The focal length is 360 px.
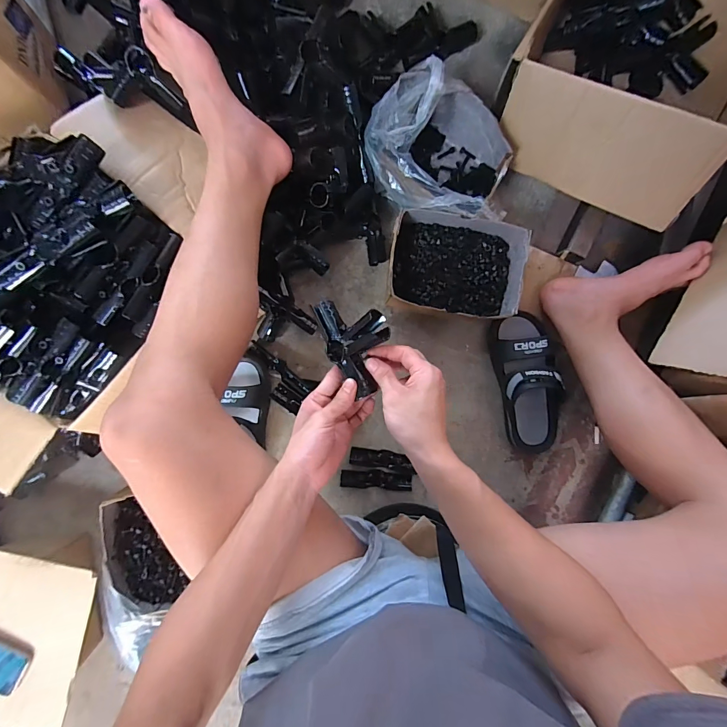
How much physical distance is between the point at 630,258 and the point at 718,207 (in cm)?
16.9

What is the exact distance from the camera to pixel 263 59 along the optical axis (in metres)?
0.51

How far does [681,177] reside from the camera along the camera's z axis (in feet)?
1.73

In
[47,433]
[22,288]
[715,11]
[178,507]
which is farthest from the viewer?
[715,11]

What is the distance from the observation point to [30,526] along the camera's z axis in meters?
0.63

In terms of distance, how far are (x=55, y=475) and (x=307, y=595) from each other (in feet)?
1.72

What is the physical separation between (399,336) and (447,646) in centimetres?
44.0

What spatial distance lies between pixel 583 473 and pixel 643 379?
257 mm

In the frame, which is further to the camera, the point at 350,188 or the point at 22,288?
the point at 350,188

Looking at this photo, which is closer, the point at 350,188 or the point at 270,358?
the point at 350,188

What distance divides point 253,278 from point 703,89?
797 millimetres

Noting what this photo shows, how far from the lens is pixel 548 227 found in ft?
2.19

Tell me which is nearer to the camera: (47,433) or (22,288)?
(22,288)

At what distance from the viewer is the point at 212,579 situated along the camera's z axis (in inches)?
13.42

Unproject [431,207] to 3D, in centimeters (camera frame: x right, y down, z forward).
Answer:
(10.6, -24.4, 56.4)

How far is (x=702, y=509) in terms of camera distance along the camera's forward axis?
1.422 feet

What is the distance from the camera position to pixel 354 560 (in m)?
0.44

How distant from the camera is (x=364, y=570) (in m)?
0.43

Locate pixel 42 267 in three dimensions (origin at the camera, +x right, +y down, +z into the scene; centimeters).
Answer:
(-40.0, -12.0, 44.8)

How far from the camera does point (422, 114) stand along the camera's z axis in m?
0.53

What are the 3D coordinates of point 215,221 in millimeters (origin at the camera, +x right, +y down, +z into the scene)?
(-186, -179, 454)

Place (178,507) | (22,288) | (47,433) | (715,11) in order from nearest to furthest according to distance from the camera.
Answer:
(178,507), (22,288), (47,433), (715,11)

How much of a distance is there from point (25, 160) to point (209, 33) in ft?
0.98
